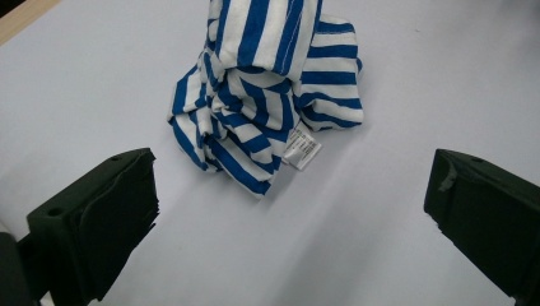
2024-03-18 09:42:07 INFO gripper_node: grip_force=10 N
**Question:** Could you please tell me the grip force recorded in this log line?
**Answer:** The recorded grip force is 10 N.

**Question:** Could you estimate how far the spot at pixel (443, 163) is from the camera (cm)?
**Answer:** ~8.2 cm

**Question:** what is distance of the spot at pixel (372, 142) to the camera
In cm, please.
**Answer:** ~20.0 cm

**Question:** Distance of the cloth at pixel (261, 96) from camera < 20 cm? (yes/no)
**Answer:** yes

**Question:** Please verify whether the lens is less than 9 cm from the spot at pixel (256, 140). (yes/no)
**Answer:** no

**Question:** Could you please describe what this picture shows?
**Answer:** A crumpled striped piece of fabric with a small tag lies on a pale surface, with two dark gripper fingers reaching in from the left and right edges.

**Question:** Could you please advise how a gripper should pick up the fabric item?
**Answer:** Pinch a raised fold gently, then lift slowly.

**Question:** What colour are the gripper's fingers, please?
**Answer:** The gripper's fingers are black.

